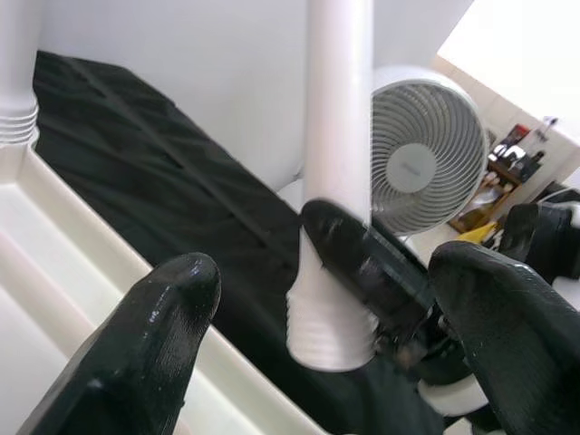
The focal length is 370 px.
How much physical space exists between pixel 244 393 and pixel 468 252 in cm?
18.4

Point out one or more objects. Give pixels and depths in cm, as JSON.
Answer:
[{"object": "leg", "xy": [337, 136], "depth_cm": 20.5}]

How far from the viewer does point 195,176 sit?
1.320ft

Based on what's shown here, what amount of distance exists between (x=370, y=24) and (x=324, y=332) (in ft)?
0.564

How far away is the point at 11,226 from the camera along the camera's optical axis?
0.225m

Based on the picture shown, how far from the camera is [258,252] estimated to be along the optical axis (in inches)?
14.26

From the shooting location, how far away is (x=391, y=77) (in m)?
0.520

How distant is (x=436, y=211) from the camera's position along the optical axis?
60.4 cm

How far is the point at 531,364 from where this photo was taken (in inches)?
2.62

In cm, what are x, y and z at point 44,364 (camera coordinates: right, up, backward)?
(-12.9, -7.7, -18.9)

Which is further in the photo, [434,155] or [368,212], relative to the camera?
[434,155]

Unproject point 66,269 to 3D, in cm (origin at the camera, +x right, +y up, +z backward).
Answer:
(-13.9, -3.3, -22.4)

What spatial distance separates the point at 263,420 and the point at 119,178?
0.783ft

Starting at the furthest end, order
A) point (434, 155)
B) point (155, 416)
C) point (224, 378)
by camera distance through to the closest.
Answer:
point (434, 155), point (224, 378), point (155, 416)

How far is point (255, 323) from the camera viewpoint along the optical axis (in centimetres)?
28.5

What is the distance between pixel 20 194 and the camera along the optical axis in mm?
238

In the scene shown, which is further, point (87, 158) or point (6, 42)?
point (87, 158)

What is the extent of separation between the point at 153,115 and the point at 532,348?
47.9 centimetres
